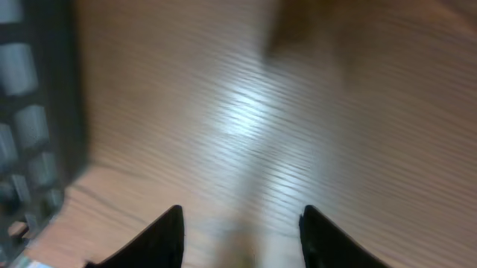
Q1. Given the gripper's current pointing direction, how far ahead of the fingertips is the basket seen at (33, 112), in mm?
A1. approx. 59 mm

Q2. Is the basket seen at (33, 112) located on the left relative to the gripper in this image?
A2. yes

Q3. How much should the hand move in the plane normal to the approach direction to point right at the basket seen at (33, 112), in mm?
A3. 119 mm to the left and 23 mm up

